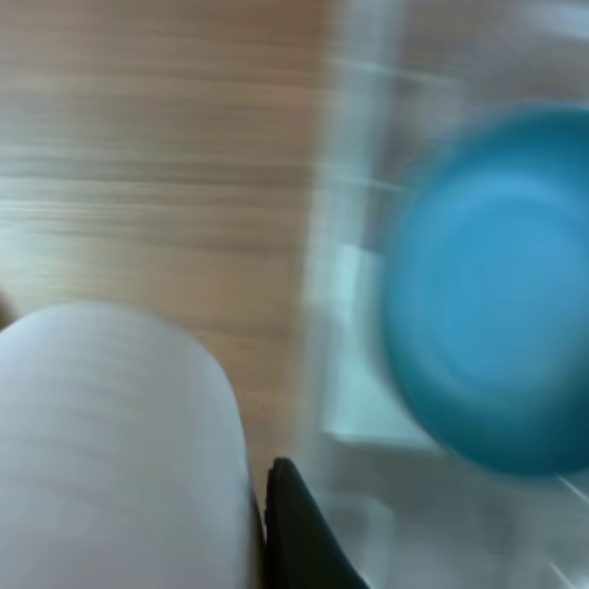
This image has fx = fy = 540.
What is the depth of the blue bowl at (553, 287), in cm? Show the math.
True size ~ 20.3 cm
Edge pixels: (551, 106), (551, 474)
Apparent size = 474 - 106 = 368 px
Distance = focal length * true size / apparent size = 540 * 20.3 / 368 = 29.8 cm
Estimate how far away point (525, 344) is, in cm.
32.3
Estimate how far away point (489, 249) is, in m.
0.32
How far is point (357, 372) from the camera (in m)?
0.34
